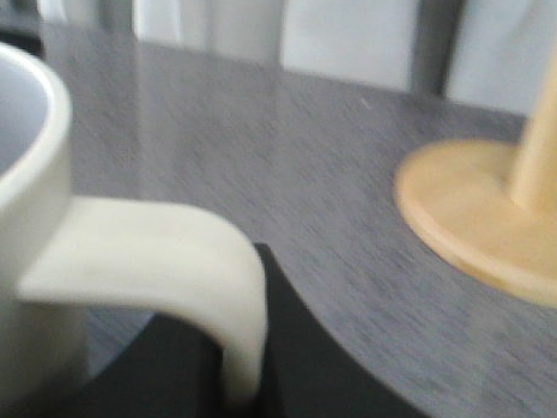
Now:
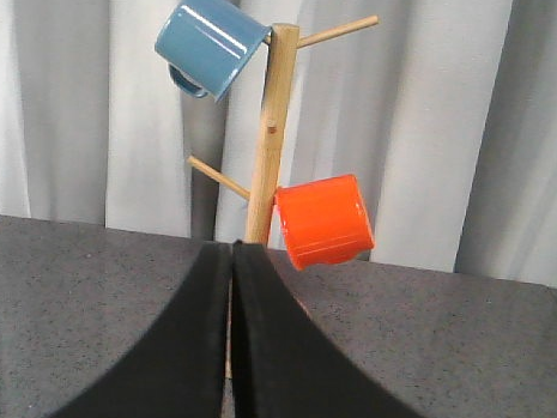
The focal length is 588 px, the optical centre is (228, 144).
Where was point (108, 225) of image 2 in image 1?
[285, 61]
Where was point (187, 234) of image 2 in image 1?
[403, 80]
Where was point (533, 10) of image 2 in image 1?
out of view
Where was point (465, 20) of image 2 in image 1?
out of view
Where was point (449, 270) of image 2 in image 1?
out of view
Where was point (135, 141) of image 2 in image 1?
out of view
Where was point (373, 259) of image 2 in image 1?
out of view
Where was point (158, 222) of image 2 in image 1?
[360, 58]
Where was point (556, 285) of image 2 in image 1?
out of view
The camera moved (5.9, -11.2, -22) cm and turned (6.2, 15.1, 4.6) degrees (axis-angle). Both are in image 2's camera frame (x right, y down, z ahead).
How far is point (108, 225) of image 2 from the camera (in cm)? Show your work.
In image 1: (285, 61)
Lens distortion: small
With the camera's turn undone = (285, 61) rotated by (-6.2, -15.1, -4.6) degrees = (125, 127)
Parallax in y = 127 − 225 = -98 px
Pixels from centre = 127 − 144 = -17 px
Depth = (focal length × move down − pixels from centre × move ahead) ÷ parallax = (588 × (-11.2) − (-17) × (-22)) ÷ (-98) = (-6585.6 − 374) ÷ (-98) = -6959.6 ÷ (-98) = 71.0 cm
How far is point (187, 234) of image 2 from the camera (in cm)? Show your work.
In image 1: (403, 80)
Lens distortion: small
With the camera's turn undone = (403, 80) rotated by (-6.2, -15.1, -4.6) degrees = (240, 138)
Parallax in y = 138 − 234 = -96 px
Pixels from centre = 138 − 144 = -6 px
Depth = (focal length × move down − pixels from centre × move ahead) ÷ parallax = (588 × (-11.2) − (-6) × (-22)) ÷ (-96) = (-6585.6 − 132) ÷ (-96) = -6717.6 ÷ (-96) = 70.0 cm
